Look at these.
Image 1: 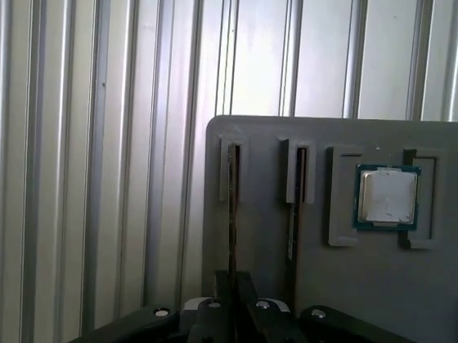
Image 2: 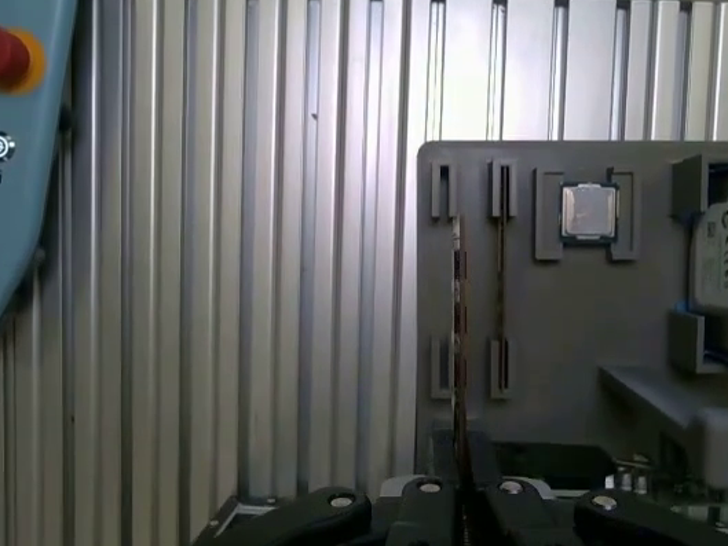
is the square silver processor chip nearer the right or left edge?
right
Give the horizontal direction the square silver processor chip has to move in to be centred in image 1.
left
